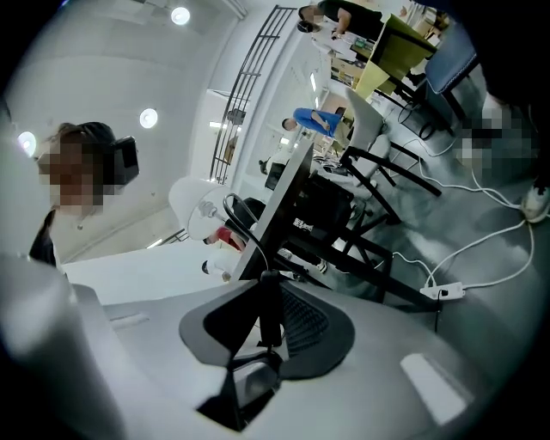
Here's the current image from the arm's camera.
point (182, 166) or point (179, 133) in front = point (179, 133)
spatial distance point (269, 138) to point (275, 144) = 0.54 metres
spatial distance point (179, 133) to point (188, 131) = 0.34 metres
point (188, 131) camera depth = 3.54 metres
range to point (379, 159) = 0.53 metres
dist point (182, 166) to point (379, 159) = 5.62 metres
